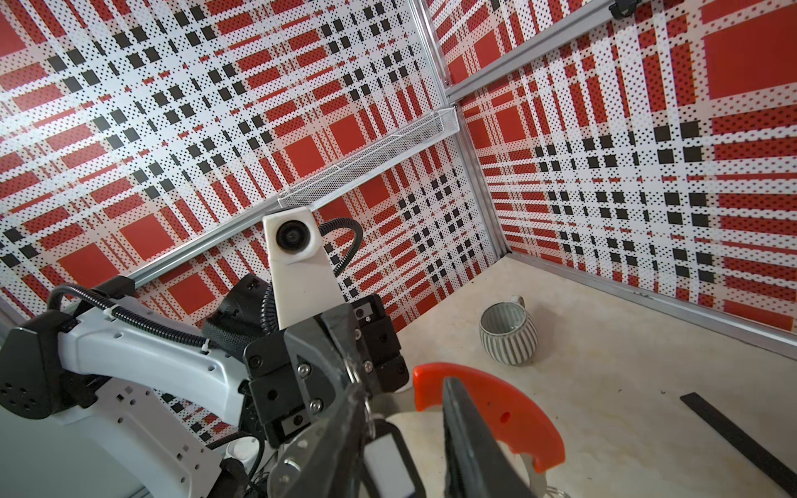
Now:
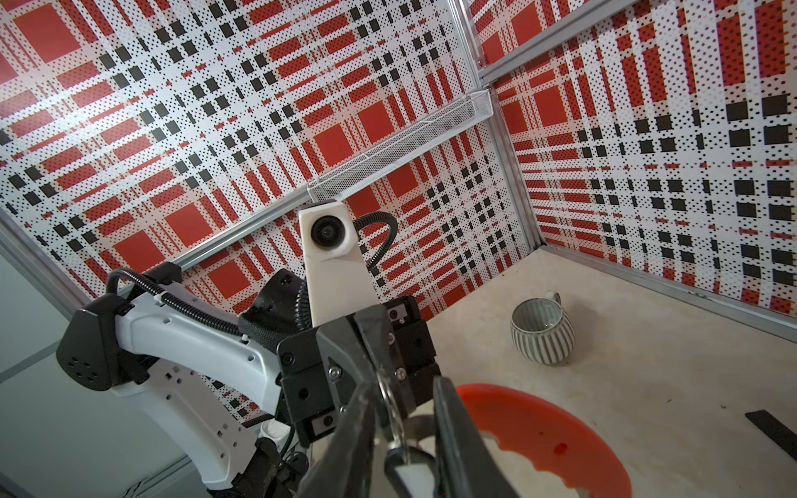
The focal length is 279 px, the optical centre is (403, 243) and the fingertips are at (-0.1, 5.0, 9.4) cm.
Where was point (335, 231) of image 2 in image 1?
[300, 235]
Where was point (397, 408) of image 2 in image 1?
[367, 394]
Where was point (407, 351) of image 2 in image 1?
[374, 346]
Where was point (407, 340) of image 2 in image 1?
[373, 336]
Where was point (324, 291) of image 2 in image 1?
[291, 293]
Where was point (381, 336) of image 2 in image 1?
[347, 330]
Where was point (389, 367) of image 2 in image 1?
[356, 356]
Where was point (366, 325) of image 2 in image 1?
[333, 322]
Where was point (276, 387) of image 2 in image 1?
[239, 395]
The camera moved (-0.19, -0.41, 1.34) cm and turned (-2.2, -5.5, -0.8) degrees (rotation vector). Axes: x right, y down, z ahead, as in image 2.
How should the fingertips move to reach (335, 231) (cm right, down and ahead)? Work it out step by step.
Same point in image 1: (300, 235)
Lens distortion: small
Corrected for the turn = (300, 235) rotated by (2.2, 5.5, 0.8) degrees = (330, 223)
Shift in y = 223 - 231 = -8 px, too small to triangulate
Depth by eye ≈ 18.2 cm
Right of the camera = (x - centre x) · depth / focal length = (335 - 403) · 18.2 / 279 = -4.4 cm
Down from the camera = (y - centre y) · depth / focal length = (231 - 243) · 18.2 / 279 = -0.8 cm
From the fingertips = (right, down, depth) - fingertips = (-4.4, -0.8, 18.2) - (-0.1, 5.0, 9.4) = (-4.3, -5.8, 8.8) cm
Between the fingers? no
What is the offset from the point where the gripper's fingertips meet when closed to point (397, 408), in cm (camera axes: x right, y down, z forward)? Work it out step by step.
Same point in image 1: (367, 394)
Lens distortion: small
Corrected for the turn = (367, 394) rotated by (2.2, 5.5, 0.8) degrees = (392, 379)
Shift in y = 379 - 408 = -29 px
Pixels from centre = 379 - 243 = 136 px
Depth = (focal length · move down - pixels from centre · move ahead) / shift = (279 · (-0.41) - 136 · 1.34) / (-29) = (-114.39 - 182.24) / (-29) = -296.63 / (-29) = 10.2 cm
Right of the camera ≈ -0.2 cm
Down from the camera ≈ 5.7 cm
From the fingertips = (right, down, depth) - fingertips = (-0.2, 5.7, 10.2) - (-0.1, 5.0, 9.4) = (-0.1, 0.7, 0.8) cm
Between the fingers? yes
